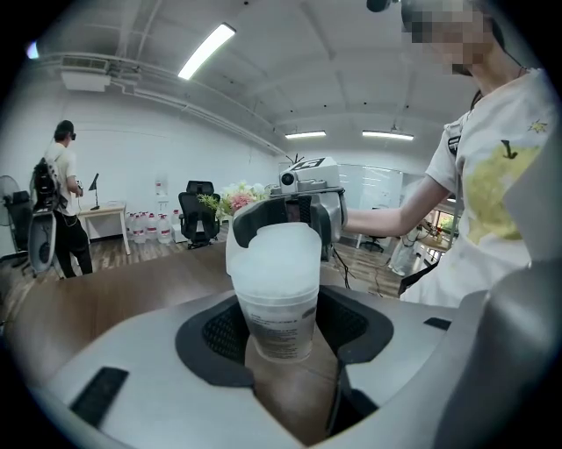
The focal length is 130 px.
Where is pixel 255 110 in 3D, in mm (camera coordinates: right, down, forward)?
(-823, -3382, 3299)

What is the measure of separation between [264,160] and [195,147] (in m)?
2.54

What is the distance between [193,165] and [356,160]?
4492 millimetres

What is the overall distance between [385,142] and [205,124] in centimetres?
498.0

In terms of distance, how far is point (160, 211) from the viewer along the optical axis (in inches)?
82.25

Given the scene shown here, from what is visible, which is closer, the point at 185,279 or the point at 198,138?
the point at 185,279

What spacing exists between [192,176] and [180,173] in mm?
301

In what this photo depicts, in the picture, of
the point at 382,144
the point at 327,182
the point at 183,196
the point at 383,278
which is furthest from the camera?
the point at 382,144

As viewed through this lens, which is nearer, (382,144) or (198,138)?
(198,138)

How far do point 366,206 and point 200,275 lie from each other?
4.17 m

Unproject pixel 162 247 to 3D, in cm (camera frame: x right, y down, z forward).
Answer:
(-198.6, 43.1, 173.2)

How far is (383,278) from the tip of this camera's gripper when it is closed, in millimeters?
2503

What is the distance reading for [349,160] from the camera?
3667mm

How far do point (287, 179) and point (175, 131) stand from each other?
3504 mm

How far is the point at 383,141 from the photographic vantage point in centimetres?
303.8

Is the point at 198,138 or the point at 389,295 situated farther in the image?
the point at 198,138

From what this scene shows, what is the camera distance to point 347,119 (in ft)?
9.82

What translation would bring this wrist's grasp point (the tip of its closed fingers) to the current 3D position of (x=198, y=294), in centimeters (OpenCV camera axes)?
(-26.9, 17.5, 23.6)

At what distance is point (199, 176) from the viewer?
279.9 cm

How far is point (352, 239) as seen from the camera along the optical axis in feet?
11.22

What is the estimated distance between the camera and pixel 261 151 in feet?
14.27

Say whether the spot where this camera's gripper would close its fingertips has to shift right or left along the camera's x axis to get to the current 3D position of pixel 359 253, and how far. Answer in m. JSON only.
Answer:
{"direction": "right", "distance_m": 1.723}

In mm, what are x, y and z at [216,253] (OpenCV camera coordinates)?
(-331, 158, 620)

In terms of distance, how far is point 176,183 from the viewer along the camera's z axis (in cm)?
237.4

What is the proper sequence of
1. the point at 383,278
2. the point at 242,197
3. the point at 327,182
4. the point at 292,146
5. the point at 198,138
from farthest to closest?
the point at 292,146, the point at 198,138, the point at 383,278, the point at 242,197, the point at 327,182

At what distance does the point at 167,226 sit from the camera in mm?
1943

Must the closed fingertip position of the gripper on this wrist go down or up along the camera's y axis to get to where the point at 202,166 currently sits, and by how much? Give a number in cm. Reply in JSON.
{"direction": "up", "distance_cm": 140.3}
